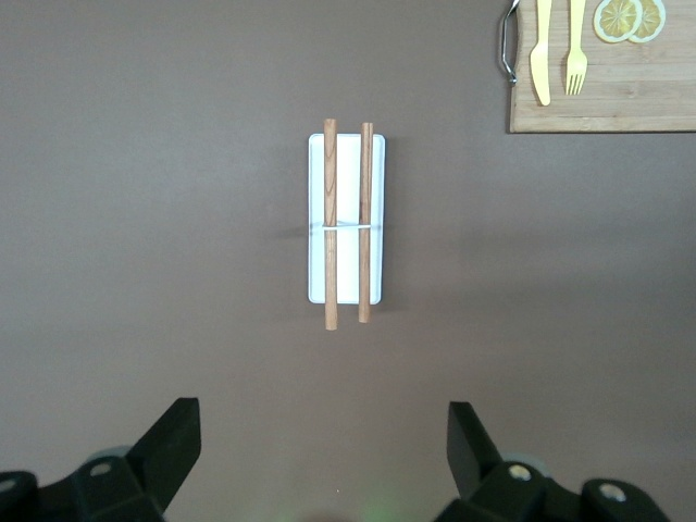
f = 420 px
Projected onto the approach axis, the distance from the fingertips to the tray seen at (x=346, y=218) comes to 40.2 cm.
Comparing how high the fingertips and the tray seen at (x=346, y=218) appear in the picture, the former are lower.
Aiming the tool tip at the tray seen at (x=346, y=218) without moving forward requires 0.3 cm right and 9.0 cm up.
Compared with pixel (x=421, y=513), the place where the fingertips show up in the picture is higher.
